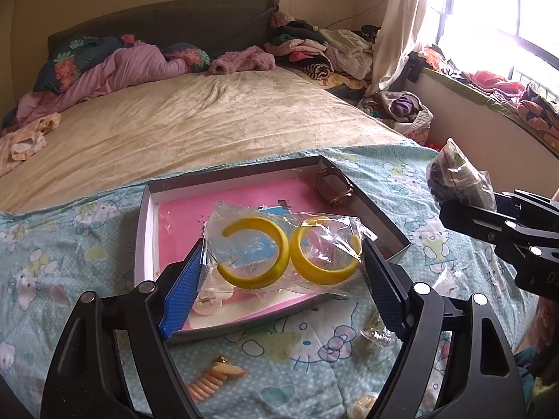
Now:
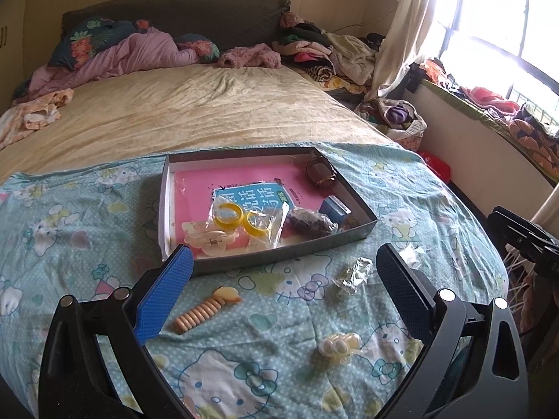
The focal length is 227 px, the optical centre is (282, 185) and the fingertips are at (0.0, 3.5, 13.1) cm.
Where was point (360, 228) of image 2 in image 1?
[393, 258]
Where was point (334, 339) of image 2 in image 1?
[366, 404]
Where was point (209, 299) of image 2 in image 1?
[206, 375]
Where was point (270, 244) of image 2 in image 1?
[278, 292]
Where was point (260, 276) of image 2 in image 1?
[269, 338]
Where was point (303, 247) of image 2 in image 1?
[321, 296]
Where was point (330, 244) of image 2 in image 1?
[355, 283]
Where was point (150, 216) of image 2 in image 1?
[130, 264]
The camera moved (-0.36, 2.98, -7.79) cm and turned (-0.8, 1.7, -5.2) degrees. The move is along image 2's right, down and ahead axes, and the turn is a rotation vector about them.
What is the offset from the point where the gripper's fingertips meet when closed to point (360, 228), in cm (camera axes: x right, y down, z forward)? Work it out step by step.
Match in image 1: (393, 258)
Lens distortion: too large to triangulate
Depth ~ 30.8 cm
Right of the camera ~ 11.2 cm
Down from the camera ~ 6.3 cm
Offset = (right, down, depth) - fingertips = (11.2, 6.3, 30.8) - (0.0, 3.5, 13.1) = (11.2, 2.8, 17.7) cm
Would closing now pinch that exact spot? no
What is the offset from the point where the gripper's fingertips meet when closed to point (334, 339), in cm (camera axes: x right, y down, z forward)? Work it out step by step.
Match in image 1: (366, 404)
Lens distortion: too large to triangulate
Depth ~ 19.0 cm
Right of the camera ~ 5.4 cm
Down from the camera ~ 15.9 cm
Offset = (right, down, depth) - fingertips = (5.4, 15.9, 19.0) - (0.0, 3.5, 13.1) = (5.4, 12.4, 5.9) cm
Would closing now pinch that exact spot? no
